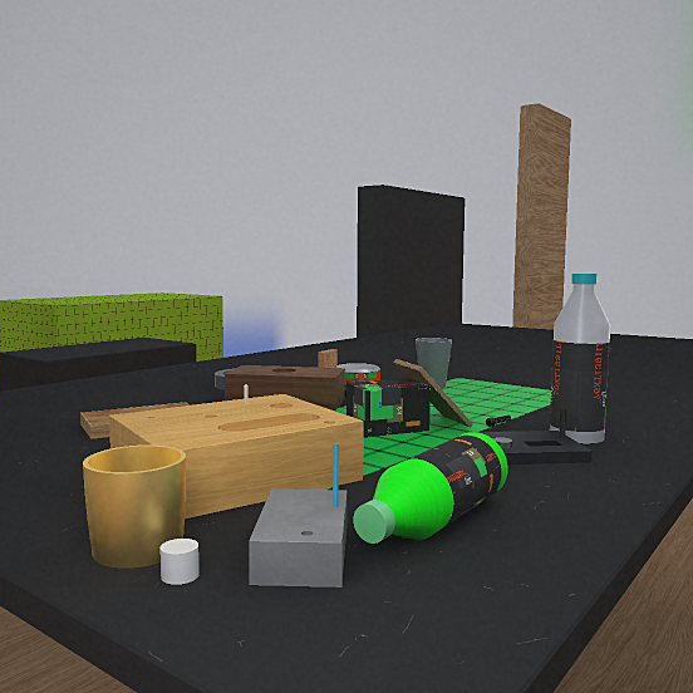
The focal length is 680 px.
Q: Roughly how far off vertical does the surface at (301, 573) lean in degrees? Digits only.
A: 0
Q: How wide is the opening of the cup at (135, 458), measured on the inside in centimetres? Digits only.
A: 7.0
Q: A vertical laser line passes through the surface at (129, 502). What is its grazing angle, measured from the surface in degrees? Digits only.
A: 2
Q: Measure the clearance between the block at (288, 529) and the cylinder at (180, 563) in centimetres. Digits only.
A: 4.0
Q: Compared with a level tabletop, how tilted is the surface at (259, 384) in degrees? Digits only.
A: 90
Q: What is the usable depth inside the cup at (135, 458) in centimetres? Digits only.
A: 6.9
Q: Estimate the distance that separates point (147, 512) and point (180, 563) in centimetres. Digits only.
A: 4.8
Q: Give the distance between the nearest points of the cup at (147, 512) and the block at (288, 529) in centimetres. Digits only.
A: 6.2
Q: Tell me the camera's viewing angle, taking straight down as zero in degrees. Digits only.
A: 83
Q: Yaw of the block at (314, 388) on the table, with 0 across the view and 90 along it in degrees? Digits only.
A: 9
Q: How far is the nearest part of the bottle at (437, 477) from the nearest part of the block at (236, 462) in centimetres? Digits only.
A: 8.3
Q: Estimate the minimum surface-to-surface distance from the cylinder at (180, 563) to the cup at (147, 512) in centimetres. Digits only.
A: 1.4
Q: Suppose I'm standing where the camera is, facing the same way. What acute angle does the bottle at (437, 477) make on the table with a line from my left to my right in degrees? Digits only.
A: 54
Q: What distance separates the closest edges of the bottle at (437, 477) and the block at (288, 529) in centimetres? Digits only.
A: 0.7
